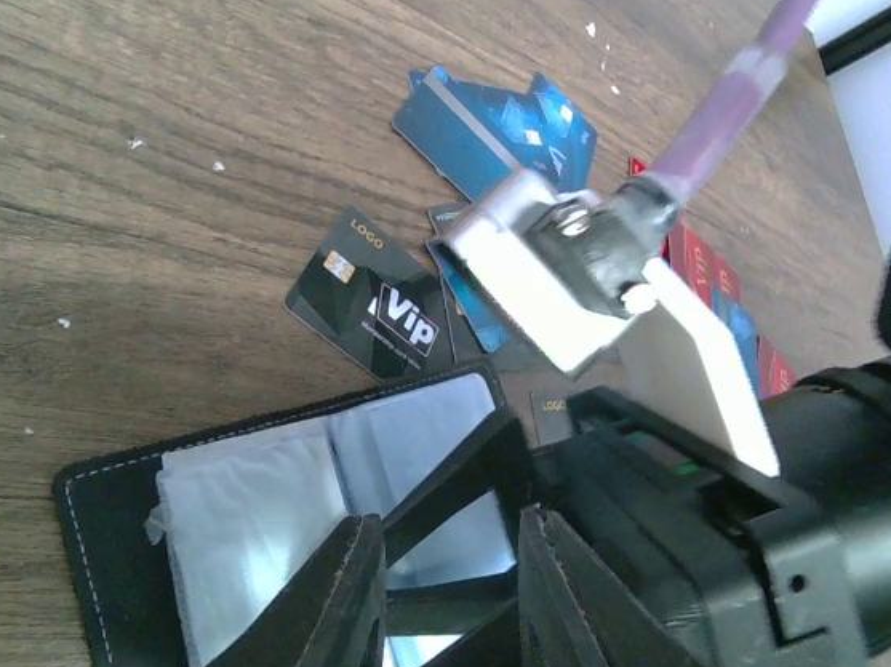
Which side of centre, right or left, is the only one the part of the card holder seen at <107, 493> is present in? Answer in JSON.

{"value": "left"}

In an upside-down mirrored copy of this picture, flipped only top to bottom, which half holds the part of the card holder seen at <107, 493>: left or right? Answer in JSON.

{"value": "left"}

